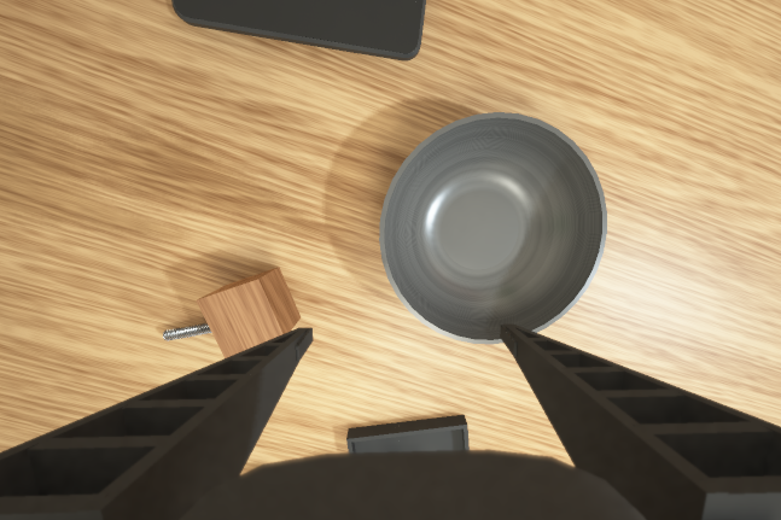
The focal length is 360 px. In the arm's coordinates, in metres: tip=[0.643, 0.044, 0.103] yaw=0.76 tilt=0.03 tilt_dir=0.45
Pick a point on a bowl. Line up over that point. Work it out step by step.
Bowl: at (493, 227)
Spot straight below the gripper: (403, 296)
Offset right in the image ~ 0.066 m
Offset up in the image ~ 0.039 m
Image right, in the arm's axes = (cos(yaw), sin(yaw)) = (cos(0.76), sin(0.76)) = (0.725, 0.689)
Image up, in the arm's axes = (-sin(yaw), cos(yaw)) = (-0.689, 0.725)
Move = offset right * image right + offset up * image up = 0.066 * (0.725, 0.689) + 0.039 * (-0.689, 0.725) = (0.021, 0.074) m
New position = tip + move = (0.643, 0.044) + (0.021, 0.074) = (0.664, 0.118) m
Length of the move = sqrt(0.021**2 + 0.074**2) = 0.077 m
Already lined up (within 0.02 m)? 0.077 >= 0.02, so no
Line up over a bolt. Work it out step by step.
Bolt: at (186, 332)
Spot straight below the gripper: (403, 296)
Offset right in the image ~ -0.154 m
Offset up in the image ~ -0.032 m
Image right, in the arm's axes = (cos(yaw), sin(yaw)) = (cos(0.76), sin(0.76)) = (0.725, 0.689)
Image up, in the arm's axes = (-sin(yaw), cos(yaw)) = (-0.689, 0.725)
Move = offset right * image right + offset up * image up = -0.154 * (0.725, 0.689) + (-0.032) * (-0.689, 0.725) = (-0.090, -0.129) m
New position = tip + move = (0.643, 0.044) + (-0.090, -0.129) = (0.553, -0.085) m
Length of the move = sqrt((-0.090)**2 + (-0.129)**2) = 0.157 m
Already lined up (within 0.02 m)? 0.157 >= 0.02, so no
